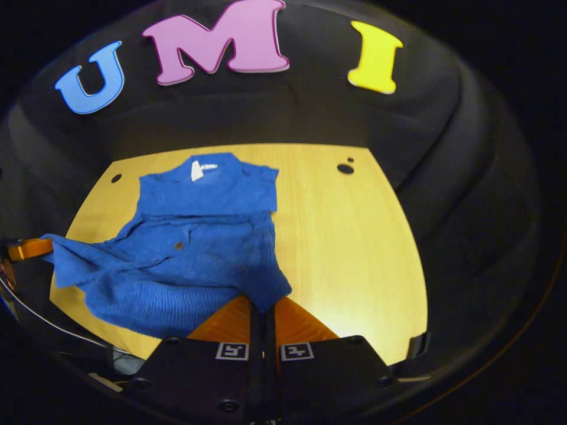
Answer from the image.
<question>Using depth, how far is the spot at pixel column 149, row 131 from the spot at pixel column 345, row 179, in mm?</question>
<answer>692 mm</answer>
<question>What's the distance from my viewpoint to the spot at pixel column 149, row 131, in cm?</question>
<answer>50.2 cm</answer>
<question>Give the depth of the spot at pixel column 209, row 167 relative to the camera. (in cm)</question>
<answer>55.0 cm</answer>
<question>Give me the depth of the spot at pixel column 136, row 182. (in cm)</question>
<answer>52.8 cm</answer>
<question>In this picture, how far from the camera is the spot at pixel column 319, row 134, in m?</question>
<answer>0.593 m</answer>
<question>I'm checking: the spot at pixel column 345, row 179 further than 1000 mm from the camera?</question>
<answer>no</answer>
